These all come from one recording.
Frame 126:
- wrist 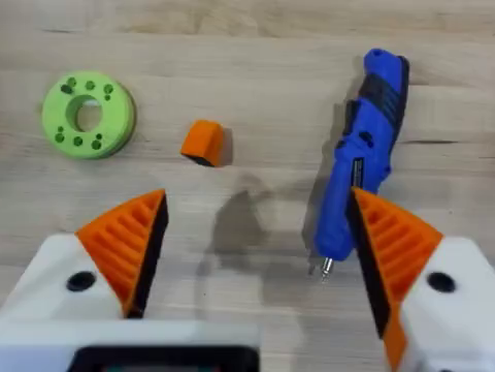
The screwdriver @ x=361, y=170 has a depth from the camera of 338 mm.
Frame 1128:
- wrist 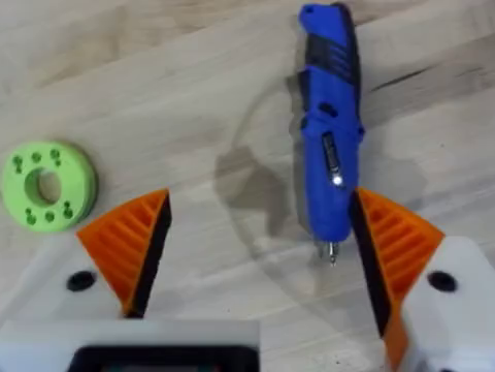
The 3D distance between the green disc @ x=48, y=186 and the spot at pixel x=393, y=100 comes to 346 mm.
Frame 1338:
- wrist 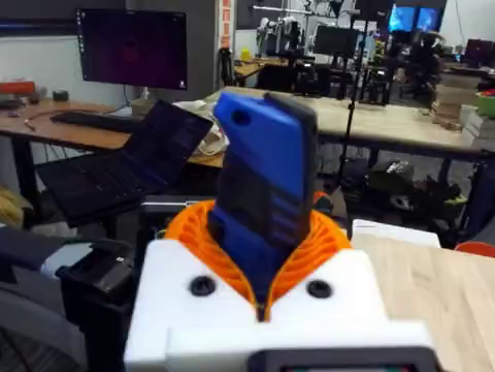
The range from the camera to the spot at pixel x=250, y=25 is 4512 mm.
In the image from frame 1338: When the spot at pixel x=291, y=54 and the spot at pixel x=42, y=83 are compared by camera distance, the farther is the spot at pixel x=291, y=54.
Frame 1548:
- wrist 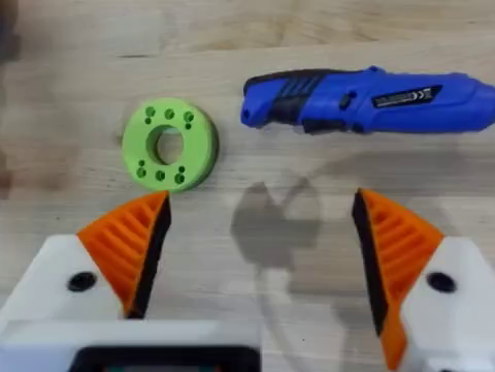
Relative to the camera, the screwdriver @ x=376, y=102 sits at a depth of 262 mm.
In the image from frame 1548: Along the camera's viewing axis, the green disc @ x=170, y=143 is 367 mm out.
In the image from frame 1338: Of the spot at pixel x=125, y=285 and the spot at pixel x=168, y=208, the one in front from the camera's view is the spot at pixel x=168, y=208.
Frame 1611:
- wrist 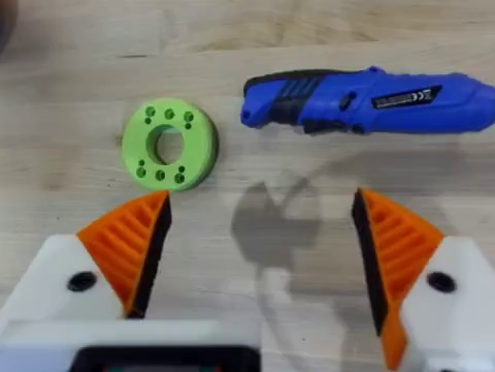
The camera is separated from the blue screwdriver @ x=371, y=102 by 276 mm.
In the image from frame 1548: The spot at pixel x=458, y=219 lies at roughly 316 mm from the camera.
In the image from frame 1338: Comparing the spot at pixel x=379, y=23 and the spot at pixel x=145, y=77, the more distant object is the spot at pixel x=379, y=23.
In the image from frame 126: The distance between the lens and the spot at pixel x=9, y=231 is 397 mm.
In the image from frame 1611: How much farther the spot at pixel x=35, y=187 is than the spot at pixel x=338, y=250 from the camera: 66 mm.
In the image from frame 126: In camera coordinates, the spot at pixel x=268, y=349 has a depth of 378 mm.
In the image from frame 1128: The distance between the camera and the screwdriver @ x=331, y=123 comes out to 313 mm.
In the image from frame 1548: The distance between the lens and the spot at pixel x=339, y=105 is 274 mm.
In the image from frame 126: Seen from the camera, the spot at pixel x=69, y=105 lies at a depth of 380 mm.
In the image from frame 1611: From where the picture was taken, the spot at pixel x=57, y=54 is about 399 mm away.
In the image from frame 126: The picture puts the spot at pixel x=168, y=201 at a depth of 389 mm.
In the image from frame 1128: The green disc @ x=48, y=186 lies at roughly 383 mm from the camera.
